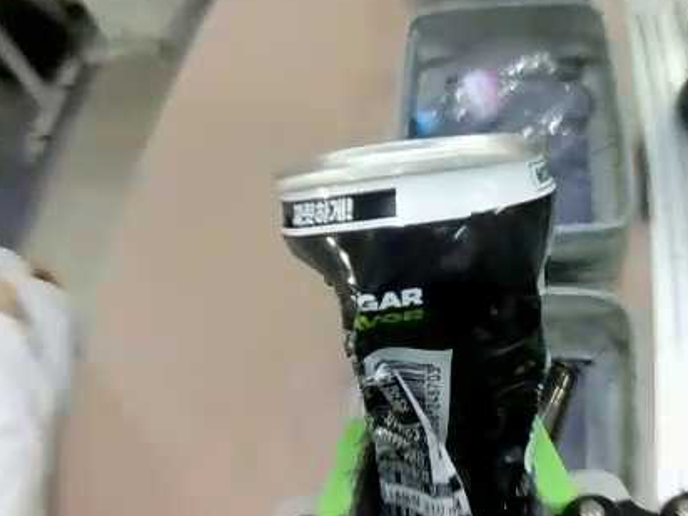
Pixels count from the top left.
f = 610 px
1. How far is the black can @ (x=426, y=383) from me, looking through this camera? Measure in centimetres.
It's about 11.2 centimetres away.
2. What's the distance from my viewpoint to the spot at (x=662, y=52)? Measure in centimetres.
83.5 centimetres, roughly.
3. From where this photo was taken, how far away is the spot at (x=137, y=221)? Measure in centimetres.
I'd say 69.2 centimetres.
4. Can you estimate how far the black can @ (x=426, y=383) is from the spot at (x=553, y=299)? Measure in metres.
approx 0.397 metres
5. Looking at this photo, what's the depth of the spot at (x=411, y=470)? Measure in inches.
It's roughly 4.7 inches from the lens.
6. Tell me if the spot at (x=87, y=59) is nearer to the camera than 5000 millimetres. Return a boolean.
True
